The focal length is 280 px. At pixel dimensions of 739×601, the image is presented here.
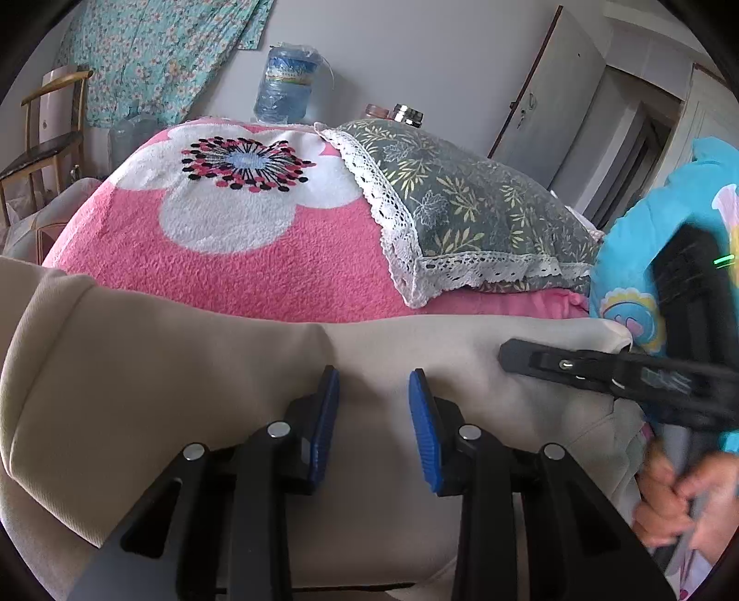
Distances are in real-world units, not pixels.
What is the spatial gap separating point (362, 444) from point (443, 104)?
1742 mm

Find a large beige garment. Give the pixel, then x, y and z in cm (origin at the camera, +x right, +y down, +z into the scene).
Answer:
(184, 370), at (-6.4, 2.0, 8.3)

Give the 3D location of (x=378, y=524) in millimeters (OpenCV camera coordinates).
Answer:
(3, 76, 82)

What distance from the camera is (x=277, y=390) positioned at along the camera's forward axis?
0.099 metres

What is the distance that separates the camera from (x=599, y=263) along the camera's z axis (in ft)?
0.855

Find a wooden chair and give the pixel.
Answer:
(46,153)

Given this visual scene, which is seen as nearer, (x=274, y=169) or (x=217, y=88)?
(x=274, y=169)

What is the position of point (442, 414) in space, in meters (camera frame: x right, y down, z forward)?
(0.024, 0.034, 0.088)

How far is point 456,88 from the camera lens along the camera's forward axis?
1.192 meters

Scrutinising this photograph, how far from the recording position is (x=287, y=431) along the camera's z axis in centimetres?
7.3

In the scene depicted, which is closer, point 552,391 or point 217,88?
point 552,391

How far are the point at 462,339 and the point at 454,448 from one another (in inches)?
3.15

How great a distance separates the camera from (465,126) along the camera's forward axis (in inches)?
54.71

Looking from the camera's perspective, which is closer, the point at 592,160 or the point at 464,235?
the point at 464,235

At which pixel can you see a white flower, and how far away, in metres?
(231, 241), 0.145 metres

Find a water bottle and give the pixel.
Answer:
(286, 83)

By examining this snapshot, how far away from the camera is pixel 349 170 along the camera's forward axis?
0.789 feet

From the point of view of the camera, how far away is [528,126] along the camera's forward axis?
1.393 metres

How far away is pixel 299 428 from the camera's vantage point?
7.8 centimetres

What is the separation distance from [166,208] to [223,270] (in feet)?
0.225

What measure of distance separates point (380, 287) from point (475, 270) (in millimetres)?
79
